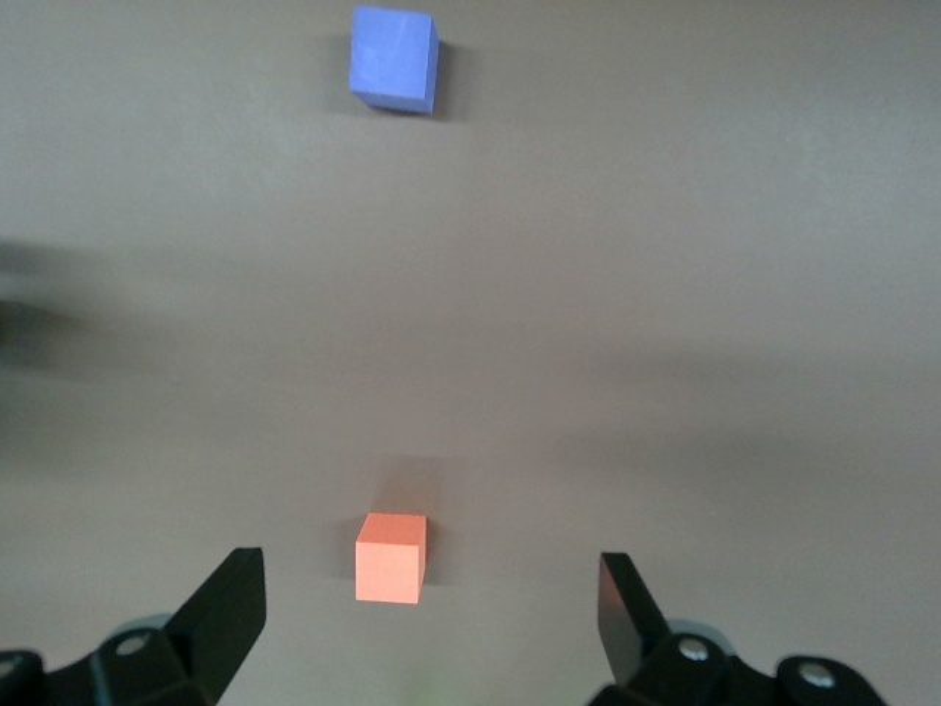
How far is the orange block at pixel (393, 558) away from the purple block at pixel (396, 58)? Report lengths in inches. 17.0 inches
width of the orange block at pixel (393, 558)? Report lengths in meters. 0.067 meters
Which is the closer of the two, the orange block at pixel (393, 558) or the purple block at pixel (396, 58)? The purple block
